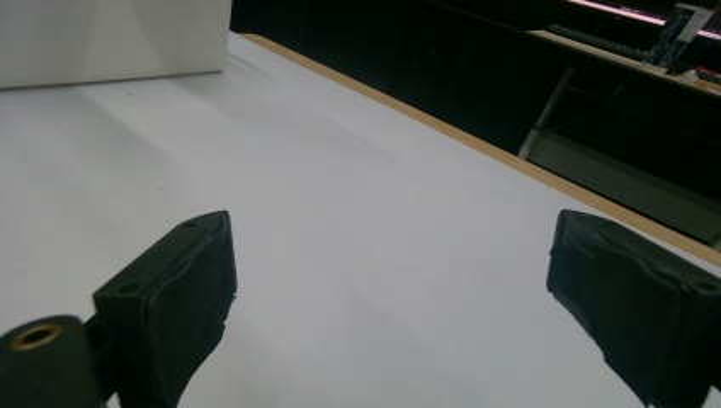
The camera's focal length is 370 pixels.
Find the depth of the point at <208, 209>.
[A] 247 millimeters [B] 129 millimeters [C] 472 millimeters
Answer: [A] 247 millimeters
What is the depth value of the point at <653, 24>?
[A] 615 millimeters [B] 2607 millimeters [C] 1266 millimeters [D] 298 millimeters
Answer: [C] 1266 millimeters
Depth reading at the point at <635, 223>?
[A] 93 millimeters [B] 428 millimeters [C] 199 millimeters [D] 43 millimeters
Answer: [B] 428 millimeters
